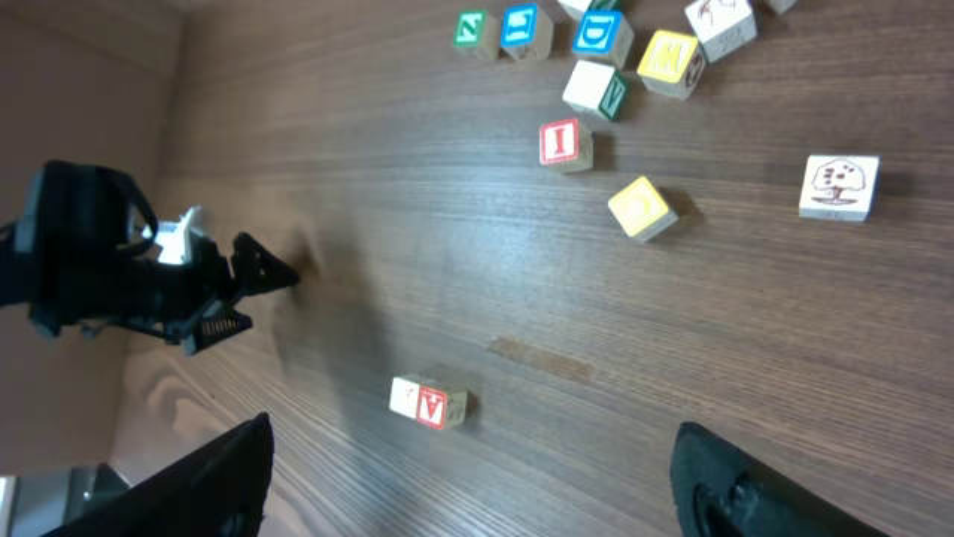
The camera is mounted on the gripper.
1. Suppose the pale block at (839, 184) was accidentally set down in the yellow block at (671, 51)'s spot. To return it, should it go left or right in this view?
right
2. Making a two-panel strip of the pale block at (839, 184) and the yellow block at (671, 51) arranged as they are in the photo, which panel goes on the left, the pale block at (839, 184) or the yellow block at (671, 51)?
the yellow block
